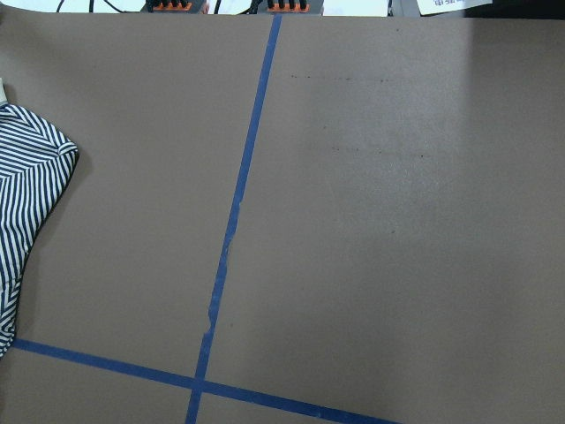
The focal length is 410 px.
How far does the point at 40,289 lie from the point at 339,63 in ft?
1.306

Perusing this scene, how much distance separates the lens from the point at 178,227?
0.420m

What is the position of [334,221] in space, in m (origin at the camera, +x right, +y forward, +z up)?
(0.049, 0.393, -0.010)

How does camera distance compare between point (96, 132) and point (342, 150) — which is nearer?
point (342, 150)

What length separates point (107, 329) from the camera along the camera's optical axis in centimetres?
40.4

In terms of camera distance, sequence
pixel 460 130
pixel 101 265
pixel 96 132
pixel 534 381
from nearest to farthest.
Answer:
pixel 534 381, pixel 460 130, pixel 101 265, pixel 96 132

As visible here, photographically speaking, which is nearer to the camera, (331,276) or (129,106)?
(331,276)

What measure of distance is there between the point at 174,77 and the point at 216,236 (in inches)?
7.85

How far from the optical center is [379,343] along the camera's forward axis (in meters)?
0.356

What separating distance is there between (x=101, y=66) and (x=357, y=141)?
1.073 feet

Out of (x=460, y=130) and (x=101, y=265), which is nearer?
(x=460, y=130)

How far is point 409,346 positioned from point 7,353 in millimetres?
396

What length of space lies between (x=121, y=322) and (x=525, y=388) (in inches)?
14.35

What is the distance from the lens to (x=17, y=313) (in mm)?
426

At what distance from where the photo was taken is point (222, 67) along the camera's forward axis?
1.520 ft

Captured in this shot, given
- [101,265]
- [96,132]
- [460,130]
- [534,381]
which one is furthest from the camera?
[96,132]

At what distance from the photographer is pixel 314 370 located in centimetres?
35.9

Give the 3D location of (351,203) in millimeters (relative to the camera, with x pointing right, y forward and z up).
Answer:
(66, 395, 7)

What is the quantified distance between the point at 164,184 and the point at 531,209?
358mm

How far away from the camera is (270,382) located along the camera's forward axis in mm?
363

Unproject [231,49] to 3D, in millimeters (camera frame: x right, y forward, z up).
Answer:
(-60, 468, 185)

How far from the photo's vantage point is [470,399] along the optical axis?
0.332 m

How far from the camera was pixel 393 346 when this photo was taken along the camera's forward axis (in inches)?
13.92
